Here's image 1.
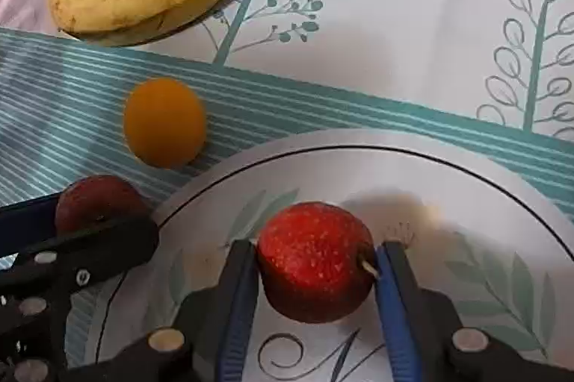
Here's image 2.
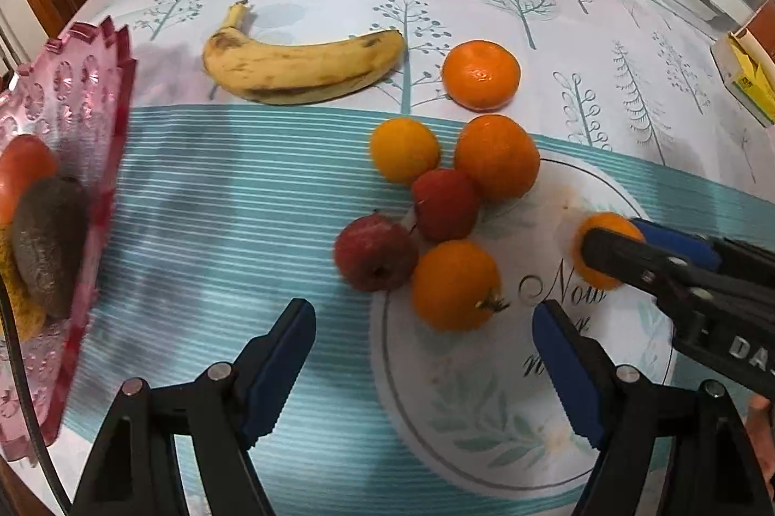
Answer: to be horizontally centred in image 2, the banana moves right.
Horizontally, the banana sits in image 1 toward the left.
